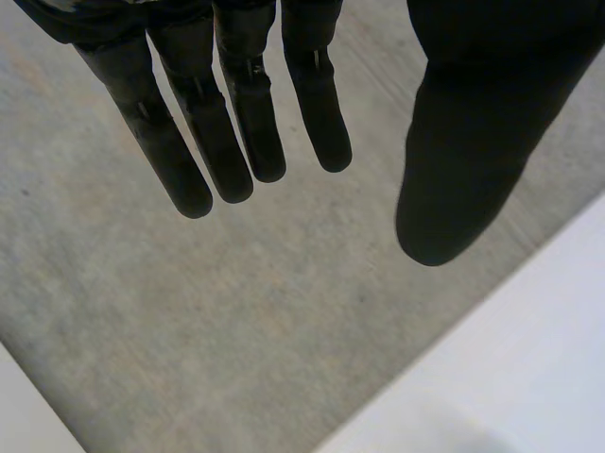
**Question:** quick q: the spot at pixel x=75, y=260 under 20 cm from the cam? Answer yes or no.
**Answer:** No

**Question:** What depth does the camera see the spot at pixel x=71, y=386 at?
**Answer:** Roughly 44.1 cm.

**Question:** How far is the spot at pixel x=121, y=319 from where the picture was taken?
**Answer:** Its depth is about 44.8 cm.

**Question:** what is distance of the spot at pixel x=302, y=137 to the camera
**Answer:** Somewhere near 47.1 cm.

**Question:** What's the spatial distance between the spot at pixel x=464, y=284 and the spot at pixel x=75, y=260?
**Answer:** Roughly 48.2 cm in a straight line.

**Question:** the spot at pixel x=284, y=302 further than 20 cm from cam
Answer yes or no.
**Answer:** Yes

